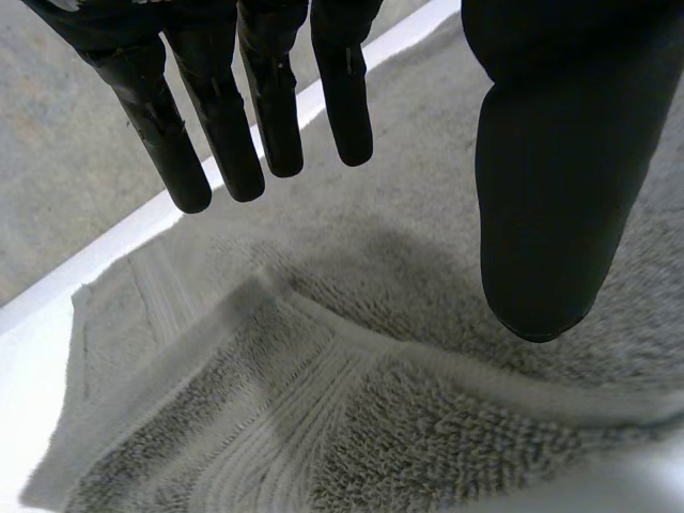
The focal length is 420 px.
### Range to pixel (48,204)?
Pixel (48,204) sits about 57.0 cm away.

### what is the distance from camera to pixel (390,37) minus the distance to pixel (27,18)
About 14.5 cm further away.

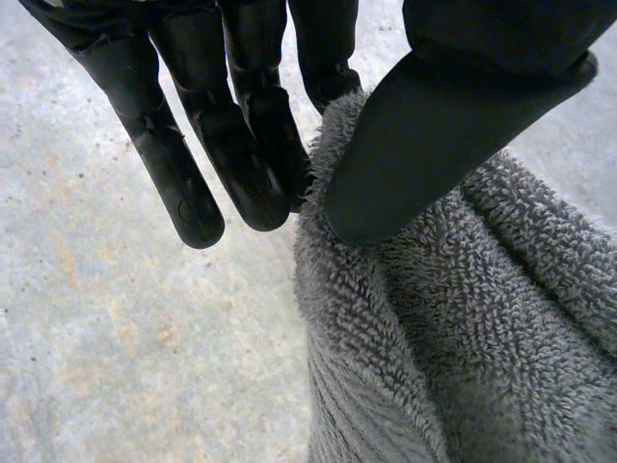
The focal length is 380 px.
### Range to pixel (101,189)?
Pixel (101,189) sits about 69.5 cm away.

### what is the distance from camera to pixel (566,147) minus the distance to pixel (179,340)
About 26.2 cm further away.

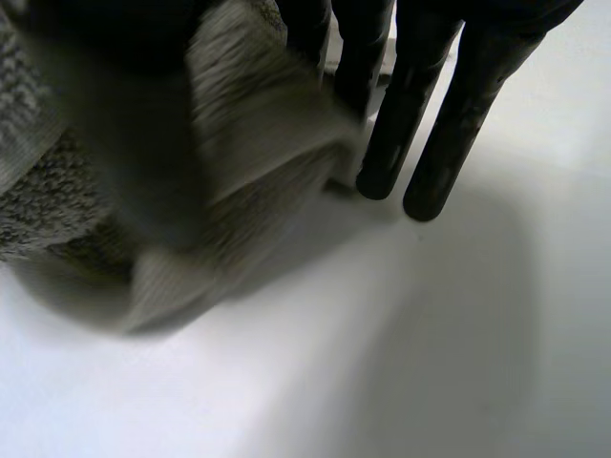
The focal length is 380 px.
### Range to pixel (608,167)?
Pixel (608,167) sits about 16.6 cm away.

### what is the distance from camera to pixel (599,87) minus the distance to pixel (68,408)
About 7.7 cm further away.

